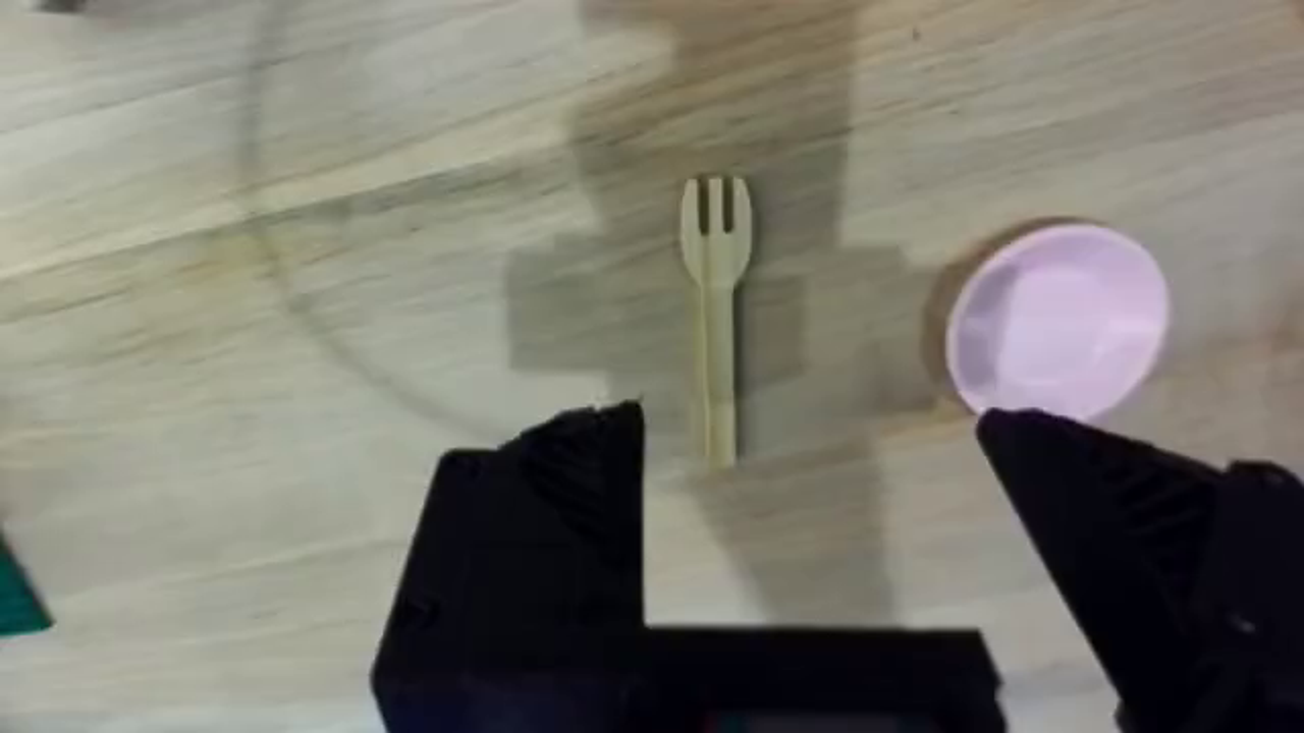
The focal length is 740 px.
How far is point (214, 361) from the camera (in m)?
0.280
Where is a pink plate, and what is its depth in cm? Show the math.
Location: (1056, 326)
Endpoints: (953, 312), (1166, 329)
Span in pixels = √((1166 - 953)² + (329 - 312)²) = 214 px
Real span ≈ 7.9 cm
Depth = focal length × real span / span in pixels = 740 × 7.9 / 214 = 27.3 cm
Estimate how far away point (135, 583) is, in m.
0.317
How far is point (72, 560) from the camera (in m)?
0.311
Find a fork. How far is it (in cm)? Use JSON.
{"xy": [714, 210], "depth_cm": 26.1}
